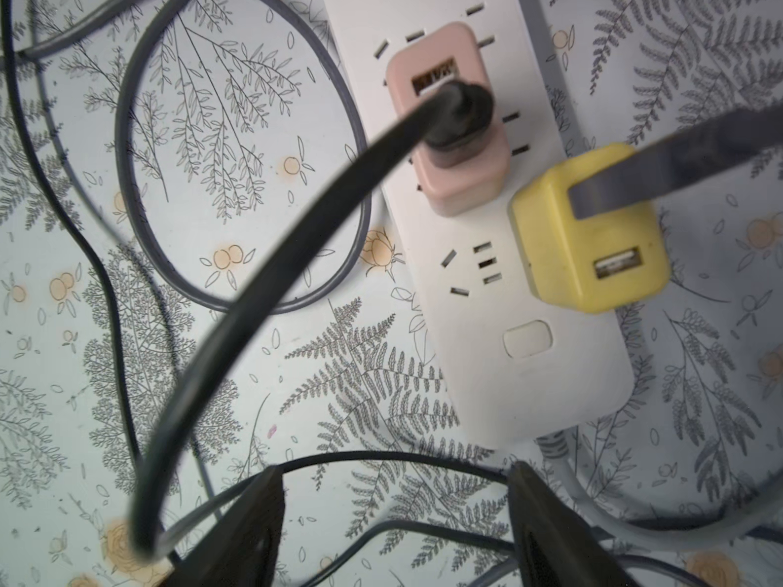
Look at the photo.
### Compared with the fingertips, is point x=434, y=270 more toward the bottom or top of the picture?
top

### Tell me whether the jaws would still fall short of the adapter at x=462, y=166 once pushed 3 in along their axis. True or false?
false

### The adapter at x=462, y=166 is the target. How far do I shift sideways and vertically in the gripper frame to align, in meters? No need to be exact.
0.02 m to the right, then 0.08 m up

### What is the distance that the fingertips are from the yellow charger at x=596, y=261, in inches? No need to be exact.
3 in

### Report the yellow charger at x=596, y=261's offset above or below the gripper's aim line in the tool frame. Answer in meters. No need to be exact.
0.06 m up

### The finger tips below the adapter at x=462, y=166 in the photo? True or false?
true

